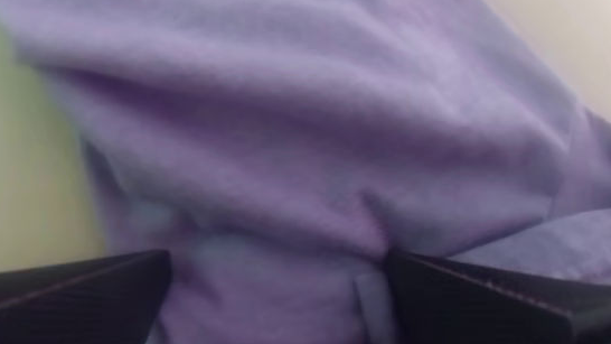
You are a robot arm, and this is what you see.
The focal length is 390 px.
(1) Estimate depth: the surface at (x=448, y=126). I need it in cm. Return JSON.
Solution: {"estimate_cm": 9.1}
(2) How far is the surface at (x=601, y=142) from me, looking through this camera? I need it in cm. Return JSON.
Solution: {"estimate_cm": 10.2}
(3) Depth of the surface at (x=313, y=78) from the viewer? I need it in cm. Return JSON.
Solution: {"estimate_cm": 8.9}
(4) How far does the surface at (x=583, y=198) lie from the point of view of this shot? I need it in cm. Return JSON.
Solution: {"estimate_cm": 9.9}
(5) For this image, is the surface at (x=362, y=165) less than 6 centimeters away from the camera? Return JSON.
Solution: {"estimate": false}
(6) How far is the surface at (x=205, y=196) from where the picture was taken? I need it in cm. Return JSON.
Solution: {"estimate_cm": 8.9}
